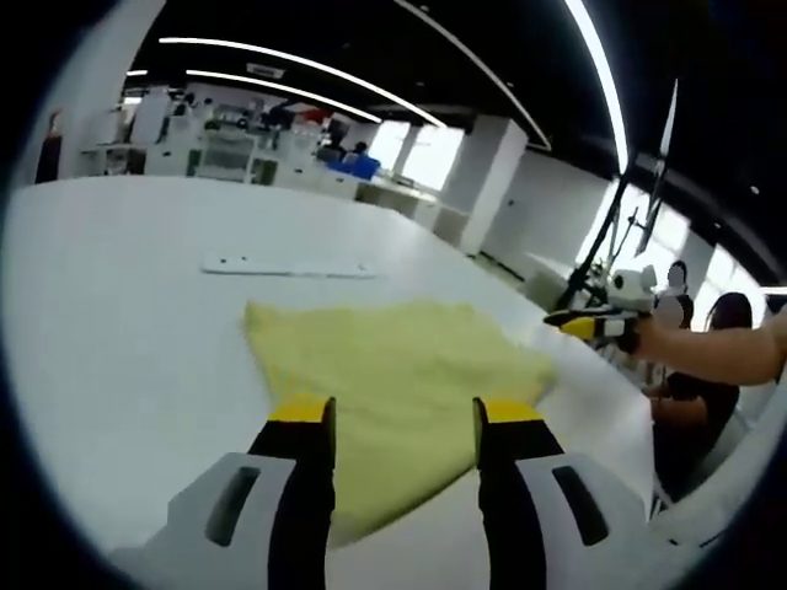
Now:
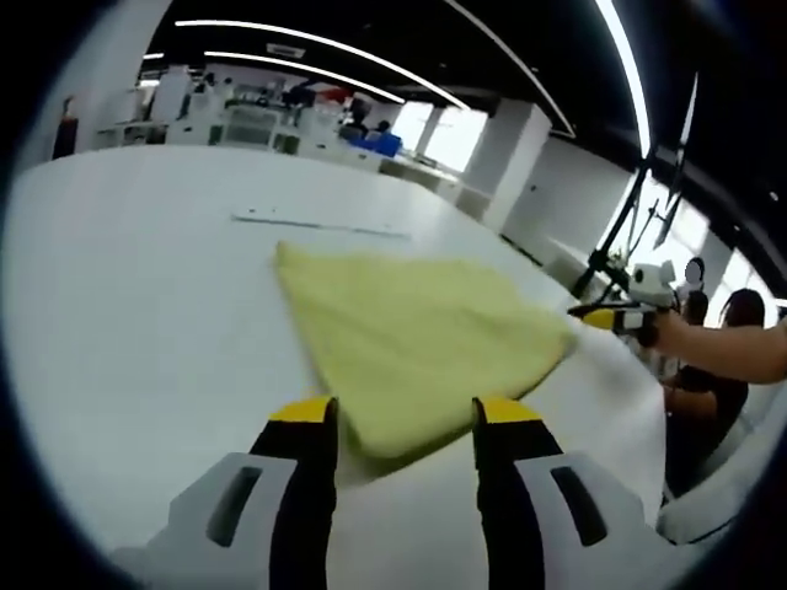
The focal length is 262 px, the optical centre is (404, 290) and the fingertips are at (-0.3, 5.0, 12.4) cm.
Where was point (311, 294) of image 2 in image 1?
[283, 359]
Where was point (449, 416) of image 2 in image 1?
[426, 479]
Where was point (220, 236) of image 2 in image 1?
[190, 288]
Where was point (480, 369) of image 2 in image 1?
[457, 426]
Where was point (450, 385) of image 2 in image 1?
[427, 448]
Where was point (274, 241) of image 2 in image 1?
[244, 299]
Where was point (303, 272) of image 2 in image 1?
[273, 332]
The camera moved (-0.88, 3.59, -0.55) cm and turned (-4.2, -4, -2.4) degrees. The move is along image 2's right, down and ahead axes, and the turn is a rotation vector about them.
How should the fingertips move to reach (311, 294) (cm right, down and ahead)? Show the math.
Same point in image 1: (283, 359)
Lens distortion: too large to triangulate
Depth by eye ≈ 21.1 cm
Right of the camera ≈ -7.8 cm
Down from the camera ≈ 0.4 cm
Offset = (right, down, depth) - fingertips = (-7.8, 0.4, 21.1) - (-0.3, 5.0, 12.4) = (-7.5, -4.6, 8.7) cm
Between the fingers? no
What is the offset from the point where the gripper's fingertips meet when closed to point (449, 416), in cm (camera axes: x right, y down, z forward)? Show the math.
Same point in image 1: (426, 479)
Lens distortion: too large to triangulate
Depth by eye ≈ 15.5 cm
Right of the camera ≈ 3.0 cm
Down from the camera ≈ 8.2 cm
Offset = (right, down, depth) - fingertips = (3.0, 8.2, 15.5) - (-0.3, 5.0, 12.4) = (3.3, 3.2, 3.1) cm
Between the fingers? no
